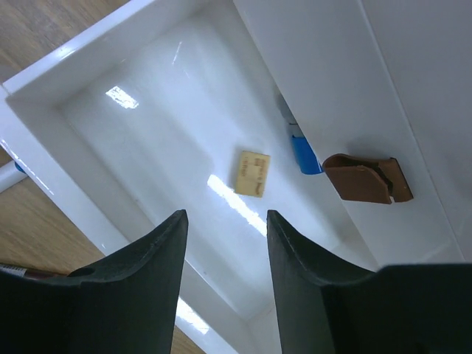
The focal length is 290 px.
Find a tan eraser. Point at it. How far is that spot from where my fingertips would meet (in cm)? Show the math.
Where the fingertips would meet: at (226, 216), depth ≈ 14.9 cm
Tan eraser: at (253, 167), depth ≈ 22.5 cm
Forward = object depth - fingertip depth = 22.5 - 14.9 = 7.6 cm
Right of the fingertips ≈ 1.8 cm
Down from the fingertips ≈ -2.8 cm
Straight-line distance = sqrt(forward^2 + right^2 + down^2) = sqrt(7.6^2 + 1.8^2 + (-2.8)^2) = 8.3 cm
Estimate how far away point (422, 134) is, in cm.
9.0
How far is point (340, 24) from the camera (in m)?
0.092
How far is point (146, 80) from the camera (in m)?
0.206
